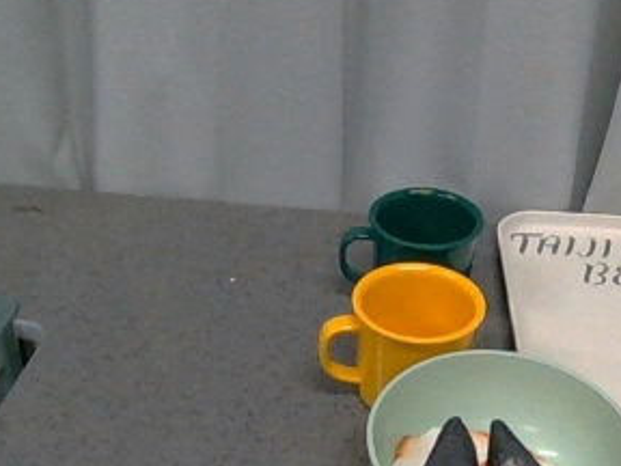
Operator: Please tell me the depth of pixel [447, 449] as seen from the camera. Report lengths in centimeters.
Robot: 8.9 cm
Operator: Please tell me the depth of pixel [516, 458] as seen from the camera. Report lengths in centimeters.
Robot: 8.7 cm
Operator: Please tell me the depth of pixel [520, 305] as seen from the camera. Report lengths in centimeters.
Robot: 60.1 cm
